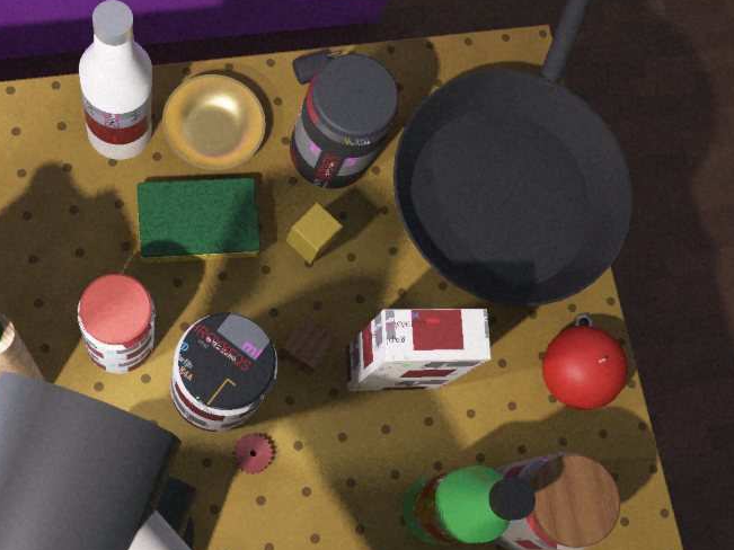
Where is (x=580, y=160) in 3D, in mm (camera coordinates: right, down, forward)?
(217, -117, 1118)

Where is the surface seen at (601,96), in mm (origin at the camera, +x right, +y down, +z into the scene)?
(402, -306, 1881)

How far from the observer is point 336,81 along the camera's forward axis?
937mm

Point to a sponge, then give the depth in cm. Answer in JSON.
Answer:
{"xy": [197, 220], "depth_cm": 100.5}

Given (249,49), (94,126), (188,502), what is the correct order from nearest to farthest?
(188,502)
(94,126)
(249,49)

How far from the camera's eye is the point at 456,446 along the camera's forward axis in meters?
1.03

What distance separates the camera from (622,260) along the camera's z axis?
1814 millimetres

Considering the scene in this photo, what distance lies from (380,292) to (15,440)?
0.58m

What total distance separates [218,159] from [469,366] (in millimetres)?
323

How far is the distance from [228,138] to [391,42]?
7.93 inches

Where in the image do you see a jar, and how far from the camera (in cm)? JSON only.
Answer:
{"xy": [563, 504], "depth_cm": 87.9}

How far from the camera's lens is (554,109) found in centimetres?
110.8

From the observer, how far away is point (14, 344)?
2.387 feet

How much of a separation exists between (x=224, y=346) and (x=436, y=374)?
19.4 cm

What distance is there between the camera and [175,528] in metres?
0.82

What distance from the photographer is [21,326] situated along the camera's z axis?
979 mm

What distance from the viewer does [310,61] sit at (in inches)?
42.30

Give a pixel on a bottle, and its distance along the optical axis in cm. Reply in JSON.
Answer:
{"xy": [116, 85], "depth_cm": 88.4}

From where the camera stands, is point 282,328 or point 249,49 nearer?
point 282,328
